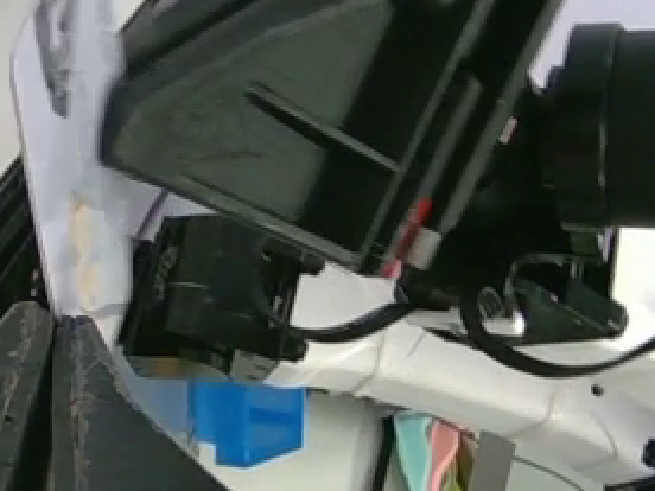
Q1. Which is closest to the camera between the spot at (449, 309) and the spot at (485, 375)?
A1. spot at (449, 309)

Q2. How far does the camera sit from the spot at (596, 309) in millimetres? Number only.
A2. 390

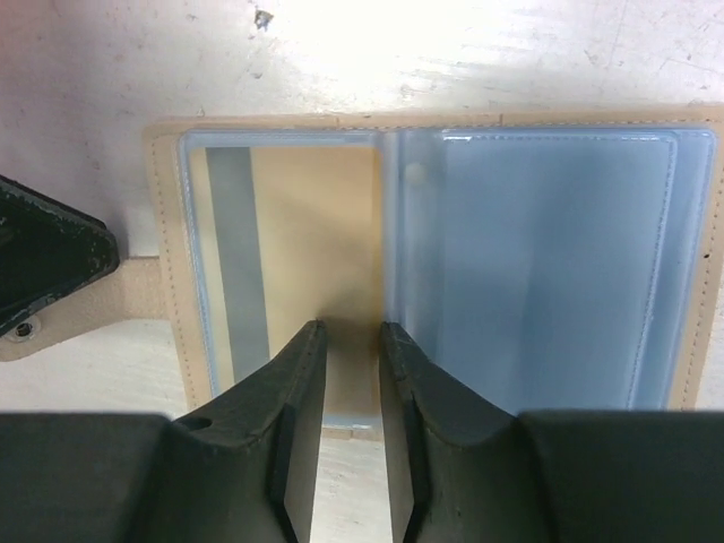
Q3. Which is closest to the camera between the spot at (251, 362) and the spot at (506, 74)?
A3. spot at (506, 74)

Q4. How far does the camera sit from the spot at (714, 113) in millimetres? Number only.
A4. 120

